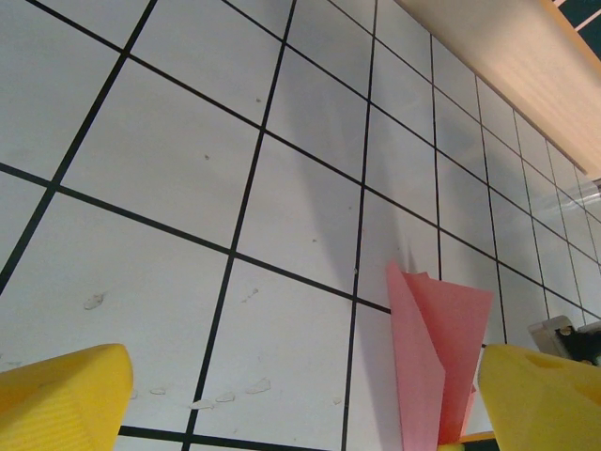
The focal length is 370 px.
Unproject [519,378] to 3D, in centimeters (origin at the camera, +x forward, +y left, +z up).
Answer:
(7.9, -4.7, -3.2)

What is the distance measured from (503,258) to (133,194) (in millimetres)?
390

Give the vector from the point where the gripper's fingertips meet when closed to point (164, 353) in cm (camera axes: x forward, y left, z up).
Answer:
(9.4, 6.9, -3.0)

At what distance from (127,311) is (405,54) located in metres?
0.412

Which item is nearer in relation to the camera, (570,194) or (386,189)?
(386,189)

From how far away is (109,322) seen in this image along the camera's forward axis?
17.8 cm

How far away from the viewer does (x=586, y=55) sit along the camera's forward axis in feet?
1.737

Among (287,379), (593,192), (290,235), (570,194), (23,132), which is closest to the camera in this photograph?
(23,132)

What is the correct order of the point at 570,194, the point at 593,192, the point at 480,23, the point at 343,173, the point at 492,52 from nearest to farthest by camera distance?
the point at 343,173 → the point at 480,23 → the point at 492,52 → the point at 570,194 → the point at 593,192

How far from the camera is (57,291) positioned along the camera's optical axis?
6.69 inches

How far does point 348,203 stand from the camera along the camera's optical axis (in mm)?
300

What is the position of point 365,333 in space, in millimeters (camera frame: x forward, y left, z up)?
(267, -48, -76)

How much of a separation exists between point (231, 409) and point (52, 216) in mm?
133

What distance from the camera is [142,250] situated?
197 millimetres

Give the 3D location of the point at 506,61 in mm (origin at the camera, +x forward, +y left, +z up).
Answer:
(545, -308, 246)

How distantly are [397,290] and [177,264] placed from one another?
173mm

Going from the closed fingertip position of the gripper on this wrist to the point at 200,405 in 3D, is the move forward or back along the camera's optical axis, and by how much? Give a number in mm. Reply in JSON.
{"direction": "forward", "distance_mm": 96}

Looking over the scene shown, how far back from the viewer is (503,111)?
561 millimetres

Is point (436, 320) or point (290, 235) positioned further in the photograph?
point (436, 320)

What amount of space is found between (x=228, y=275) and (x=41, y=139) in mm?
120

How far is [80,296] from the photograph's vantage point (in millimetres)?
175

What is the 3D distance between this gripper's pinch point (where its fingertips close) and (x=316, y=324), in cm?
15.5

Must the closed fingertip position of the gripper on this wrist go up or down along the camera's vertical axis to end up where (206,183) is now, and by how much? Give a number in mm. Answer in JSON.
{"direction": "up", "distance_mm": 62}

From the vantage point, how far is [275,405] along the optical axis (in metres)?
0.212

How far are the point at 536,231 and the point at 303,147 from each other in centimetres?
37.9

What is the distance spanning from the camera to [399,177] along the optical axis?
0.352 m

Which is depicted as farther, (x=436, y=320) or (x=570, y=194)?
(x=570, y=194)
